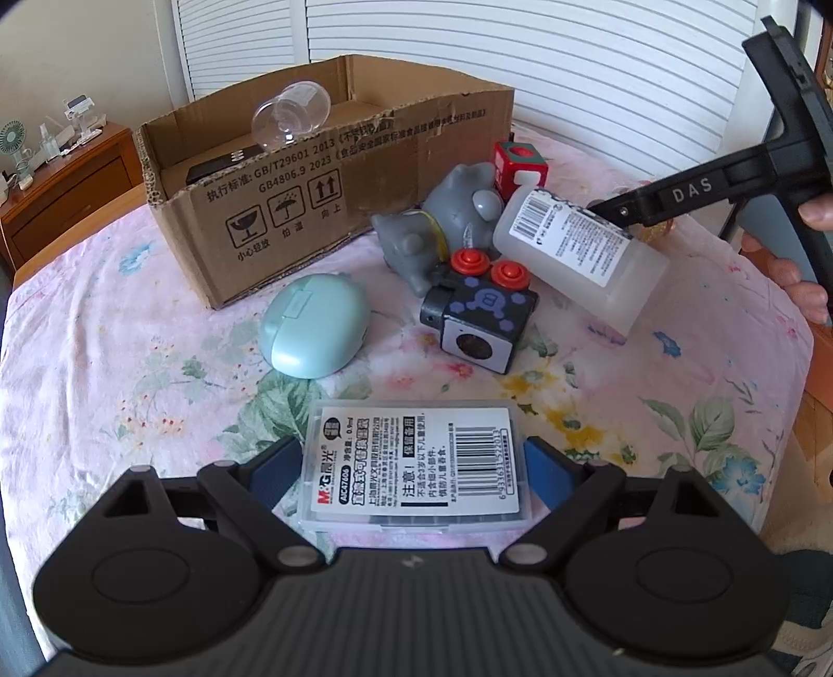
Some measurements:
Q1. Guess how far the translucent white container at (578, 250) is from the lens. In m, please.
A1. 0.162

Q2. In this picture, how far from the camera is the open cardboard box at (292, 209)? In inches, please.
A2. 7.6

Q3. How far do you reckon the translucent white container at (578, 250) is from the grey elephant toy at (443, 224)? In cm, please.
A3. 6.9

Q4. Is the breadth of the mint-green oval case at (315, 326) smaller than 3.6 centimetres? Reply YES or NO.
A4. NO.

